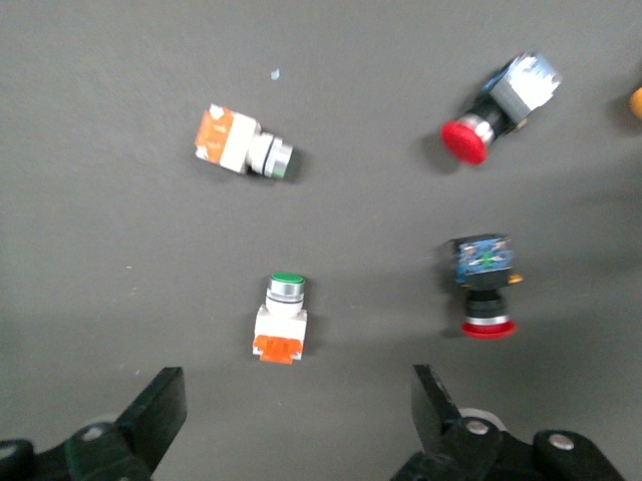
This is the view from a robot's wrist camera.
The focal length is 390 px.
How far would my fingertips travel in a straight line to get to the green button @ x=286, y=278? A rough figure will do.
Approx. 13 centimetres.
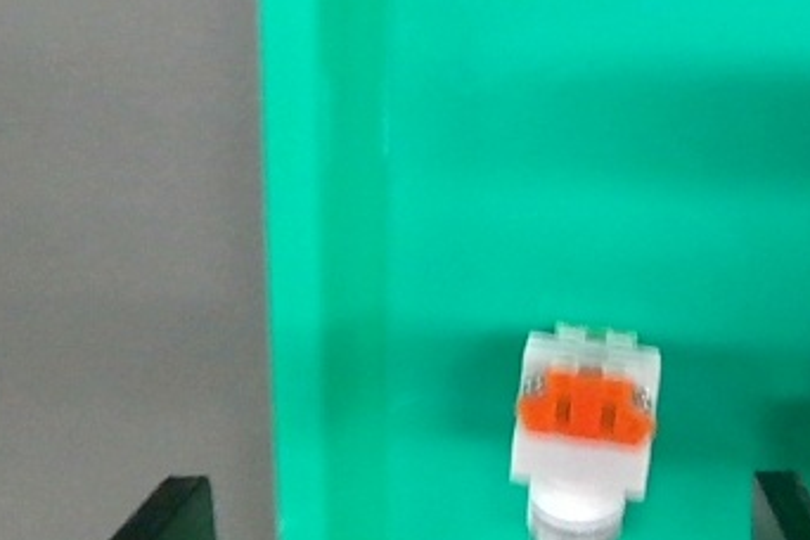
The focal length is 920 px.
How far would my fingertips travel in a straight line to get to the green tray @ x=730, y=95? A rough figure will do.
Approx. 13 centimetres.
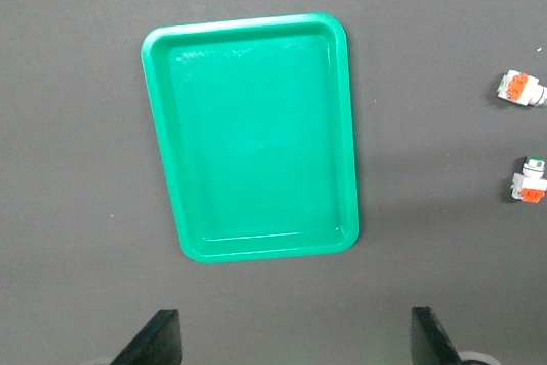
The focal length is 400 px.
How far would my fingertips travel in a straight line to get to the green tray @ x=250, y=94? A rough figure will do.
Approx. 43 centimetres.
